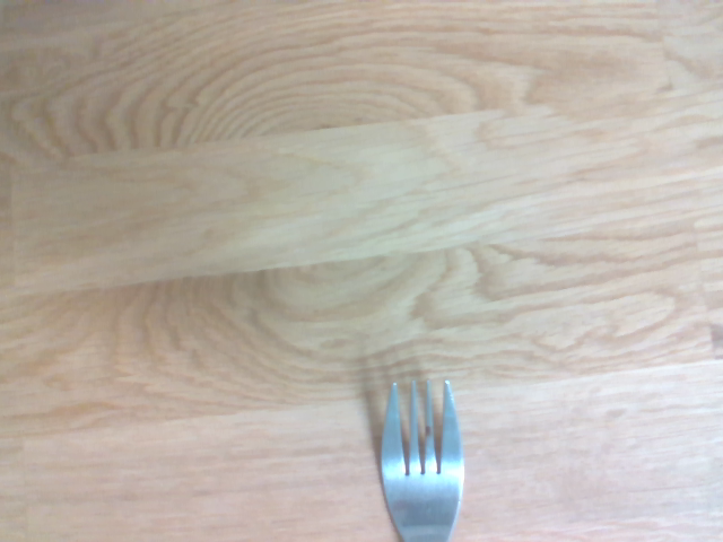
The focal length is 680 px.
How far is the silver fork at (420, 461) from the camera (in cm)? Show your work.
Real span ≈ 2.8 cm
Edges: (381, 461), (462, 461)
Apparent span = 462 - 381 = 81 px
Depth = focal length · real span / apparent span = 680 · 2.8 / 81 = 23.5 cm
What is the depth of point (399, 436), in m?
0.24
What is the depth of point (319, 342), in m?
0.24
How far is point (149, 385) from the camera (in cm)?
24.5
